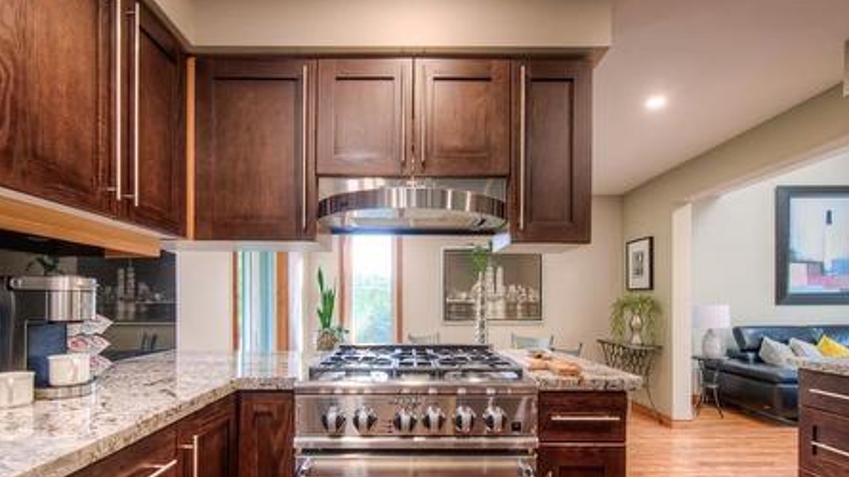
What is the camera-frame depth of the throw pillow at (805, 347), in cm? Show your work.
Edges: (788, 344), (823, 356)
Physical size across the line of sight ≈ 38.1 cm
Size in pixels = √((823 − 788)² + (356 − 344)²) = 37 px
Focal length ≈ 470 px
Distance from the camera = focal length × physical size ÷ size in pixels = 470 × 38.1 ÷ 37 = 484.0 cm
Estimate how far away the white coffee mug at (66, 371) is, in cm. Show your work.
Edges: (47, 369), (91, 369)
Physical size across the line of sight ≈ 12.1 cm
Size in pixels = 91 − 47 = 44 px
Distance from the camera = focal length × physical size ÷ size in pixels = 470 × 12.1 ÷ 44 = 129.2 cm
